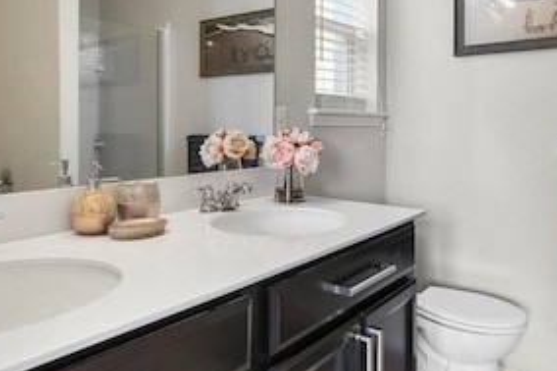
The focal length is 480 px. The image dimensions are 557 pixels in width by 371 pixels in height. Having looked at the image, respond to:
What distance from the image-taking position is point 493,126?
2.19m

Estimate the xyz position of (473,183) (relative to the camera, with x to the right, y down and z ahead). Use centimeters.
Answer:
(90, -3, 227)

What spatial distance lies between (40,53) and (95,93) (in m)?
0.17

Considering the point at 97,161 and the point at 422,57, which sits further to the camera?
the point at 422,57

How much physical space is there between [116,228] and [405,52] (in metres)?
1.79

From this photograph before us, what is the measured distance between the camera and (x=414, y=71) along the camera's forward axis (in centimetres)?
236

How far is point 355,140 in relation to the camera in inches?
89.1

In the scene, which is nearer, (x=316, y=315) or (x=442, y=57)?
(x=316, y=315)

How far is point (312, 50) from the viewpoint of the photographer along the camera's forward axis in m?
1.96

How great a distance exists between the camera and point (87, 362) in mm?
658

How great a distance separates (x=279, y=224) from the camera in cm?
163

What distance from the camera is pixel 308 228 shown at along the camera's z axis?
160 cm

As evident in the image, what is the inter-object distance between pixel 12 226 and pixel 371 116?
169cm

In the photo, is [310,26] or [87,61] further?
[310,26]

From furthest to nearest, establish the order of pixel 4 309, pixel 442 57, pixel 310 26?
pixel 442 57
pixel 310 26
pixel 4 309

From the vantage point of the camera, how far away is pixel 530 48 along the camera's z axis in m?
2.04

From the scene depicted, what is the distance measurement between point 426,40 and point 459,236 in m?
0.96

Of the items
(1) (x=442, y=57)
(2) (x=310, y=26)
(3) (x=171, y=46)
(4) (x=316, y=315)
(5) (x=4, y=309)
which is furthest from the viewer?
(1) (x=442, y=57)

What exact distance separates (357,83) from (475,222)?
0.85 m

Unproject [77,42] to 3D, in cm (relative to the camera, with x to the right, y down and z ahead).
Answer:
(-52, -38, 118)

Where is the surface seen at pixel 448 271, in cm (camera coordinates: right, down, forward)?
(80, 39, 239)

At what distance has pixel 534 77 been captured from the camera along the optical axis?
2.06 m

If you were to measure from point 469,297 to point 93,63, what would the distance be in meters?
1.79
